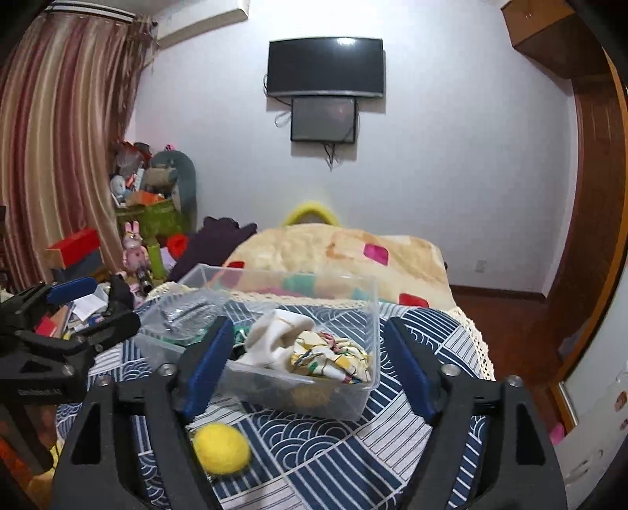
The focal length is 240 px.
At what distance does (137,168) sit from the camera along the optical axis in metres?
1.483

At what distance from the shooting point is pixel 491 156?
3.850 feet

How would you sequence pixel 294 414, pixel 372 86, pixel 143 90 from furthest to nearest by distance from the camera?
pixel 143 90 > pixel 372 86 > pixel 294 414

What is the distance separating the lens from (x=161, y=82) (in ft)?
4.455

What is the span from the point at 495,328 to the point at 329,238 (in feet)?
4.604

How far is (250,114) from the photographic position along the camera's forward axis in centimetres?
140.5

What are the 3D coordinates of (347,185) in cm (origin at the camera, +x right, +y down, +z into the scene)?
(25.7, -48.3, 149.3)

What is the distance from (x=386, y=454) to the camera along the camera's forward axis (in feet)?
0.515

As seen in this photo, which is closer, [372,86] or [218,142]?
[372,86]

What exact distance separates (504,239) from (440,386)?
1944 mm

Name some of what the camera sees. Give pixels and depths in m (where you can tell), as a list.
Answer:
- cream pouch (278, 333): 0.200 m
- bagged grey glove (188, 314): 0.235 m
- clear plastic bin (354, 400)
- floral cloth (334, 359): 0.160 m
- yellow felt ball (222, 448): 0.138 m

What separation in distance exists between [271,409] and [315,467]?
7.8 cm

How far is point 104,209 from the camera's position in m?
1.277

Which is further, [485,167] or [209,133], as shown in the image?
[209,133]

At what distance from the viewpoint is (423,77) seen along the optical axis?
108.0 centimetres

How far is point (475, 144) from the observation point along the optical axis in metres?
1.177

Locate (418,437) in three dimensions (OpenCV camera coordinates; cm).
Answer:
(10.4, 16.5, 16.4)

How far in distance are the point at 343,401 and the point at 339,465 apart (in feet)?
0.210
